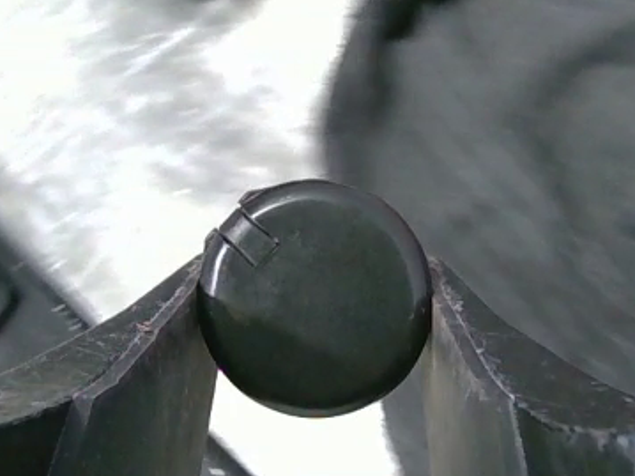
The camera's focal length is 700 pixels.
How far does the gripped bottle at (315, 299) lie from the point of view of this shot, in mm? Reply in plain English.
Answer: Measured from the camera, the gripped bottle at (315, 299) is 125 mm away.
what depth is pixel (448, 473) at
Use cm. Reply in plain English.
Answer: Relative to the camera, pixel (448, 473) sits at a depth of 10.0 cm.
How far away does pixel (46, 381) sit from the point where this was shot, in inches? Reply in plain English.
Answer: The range from the camera to pixel (46, 381) is 3.3 in.
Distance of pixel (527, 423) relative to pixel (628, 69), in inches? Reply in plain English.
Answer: Going straight from pixel (628, 69) to pixel (527, 423) covers 9.0 in.
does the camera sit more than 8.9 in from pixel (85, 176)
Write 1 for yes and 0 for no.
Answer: 1
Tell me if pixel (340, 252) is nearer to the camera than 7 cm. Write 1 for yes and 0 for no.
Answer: 0
